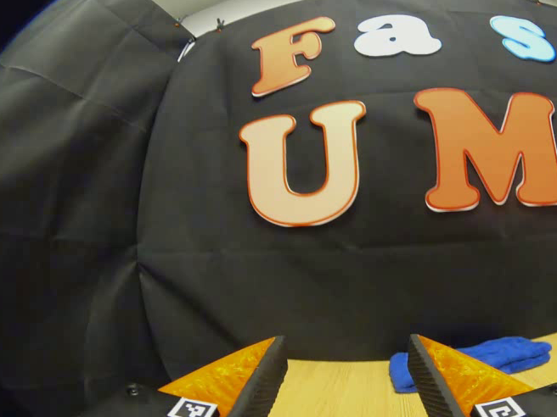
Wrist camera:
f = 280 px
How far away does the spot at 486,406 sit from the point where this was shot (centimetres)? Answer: 4.3
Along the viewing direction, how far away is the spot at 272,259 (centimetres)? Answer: 63.4
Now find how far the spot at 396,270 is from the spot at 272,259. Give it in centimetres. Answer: 28.5
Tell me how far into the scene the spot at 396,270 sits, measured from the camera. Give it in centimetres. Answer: 52.1
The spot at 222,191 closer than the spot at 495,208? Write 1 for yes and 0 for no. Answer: 0
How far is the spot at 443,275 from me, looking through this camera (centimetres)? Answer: 47.5
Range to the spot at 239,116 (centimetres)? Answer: 72.3
